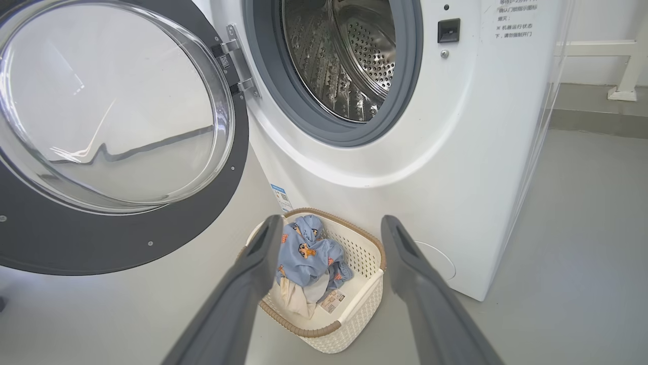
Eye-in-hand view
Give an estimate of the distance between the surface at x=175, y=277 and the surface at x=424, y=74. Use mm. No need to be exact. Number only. 753
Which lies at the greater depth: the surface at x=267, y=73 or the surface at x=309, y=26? surface at x=309, y=26
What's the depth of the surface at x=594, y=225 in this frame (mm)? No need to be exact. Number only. 507
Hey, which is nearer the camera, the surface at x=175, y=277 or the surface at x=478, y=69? surface at x=478, y=69
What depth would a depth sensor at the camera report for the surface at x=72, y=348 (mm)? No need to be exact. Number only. 558
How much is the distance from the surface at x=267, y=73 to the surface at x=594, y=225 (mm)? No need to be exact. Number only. 743
